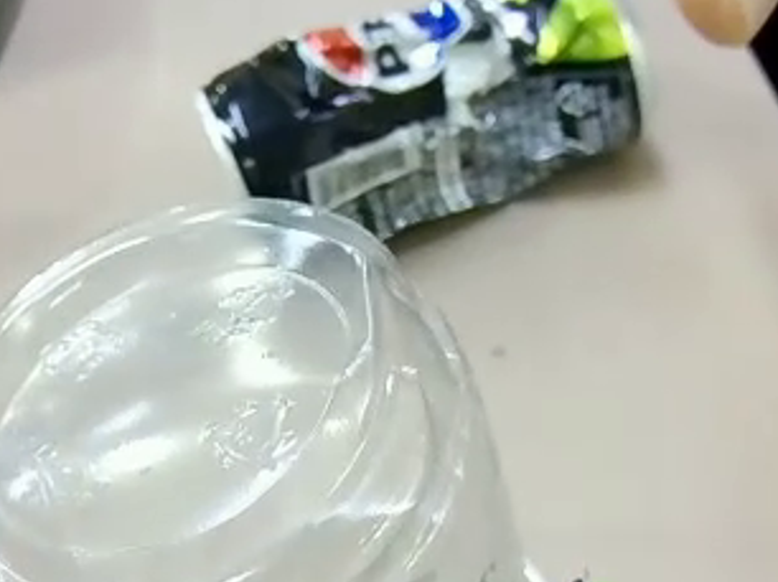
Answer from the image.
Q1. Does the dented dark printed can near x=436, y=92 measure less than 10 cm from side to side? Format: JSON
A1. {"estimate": true}

